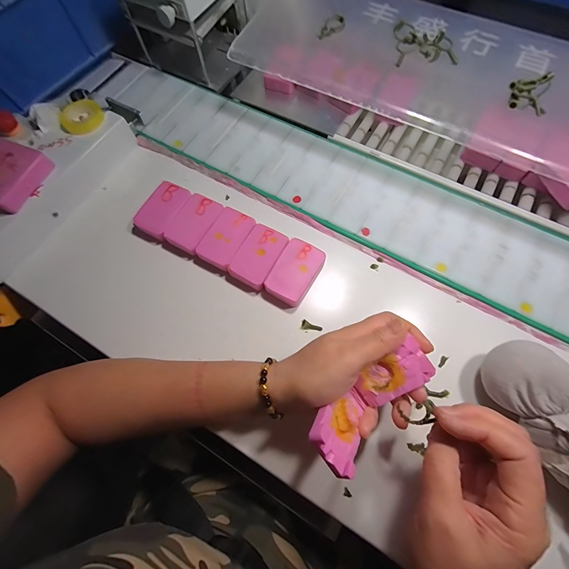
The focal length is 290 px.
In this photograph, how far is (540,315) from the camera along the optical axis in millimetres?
311

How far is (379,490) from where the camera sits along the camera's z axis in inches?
10.54

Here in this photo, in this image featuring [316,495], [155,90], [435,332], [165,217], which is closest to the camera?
[316,495]

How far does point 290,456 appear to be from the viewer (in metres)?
0.280

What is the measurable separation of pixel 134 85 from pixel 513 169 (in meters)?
0.561

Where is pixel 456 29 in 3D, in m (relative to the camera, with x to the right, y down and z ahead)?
(0.193, -0.286, 0.325)

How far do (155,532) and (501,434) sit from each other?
0.806ft

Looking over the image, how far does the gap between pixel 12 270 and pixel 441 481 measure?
1.595 ft

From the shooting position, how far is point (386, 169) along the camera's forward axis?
384 millimetres

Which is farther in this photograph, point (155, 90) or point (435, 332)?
point (155, 90)

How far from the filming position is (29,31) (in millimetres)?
418

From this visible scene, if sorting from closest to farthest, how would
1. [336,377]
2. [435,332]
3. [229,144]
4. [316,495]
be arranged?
[336,377] → [316,495] → [435,332] → [229,144]

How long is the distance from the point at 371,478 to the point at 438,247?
0.838 ft

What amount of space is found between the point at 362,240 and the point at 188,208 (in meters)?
0.216

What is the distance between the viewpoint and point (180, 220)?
0.351 meters

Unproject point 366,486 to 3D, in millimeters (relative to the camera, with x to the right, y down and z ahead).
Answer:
(76, 188, 270)

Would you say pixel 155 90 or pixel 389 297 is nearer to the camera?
pixel 389 297

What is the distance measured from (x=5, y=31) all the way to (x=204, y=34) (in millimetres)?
264

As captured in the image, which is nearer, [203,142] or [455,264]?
[455,264]

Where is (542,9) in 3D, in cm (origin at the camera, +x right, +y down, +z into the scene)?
(43.1, -45.9, 48.4)

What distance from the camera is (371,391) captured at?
248 mm

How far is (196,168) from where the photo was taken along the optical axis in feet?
1.311

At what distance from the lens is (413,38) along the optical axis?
316 millimetres
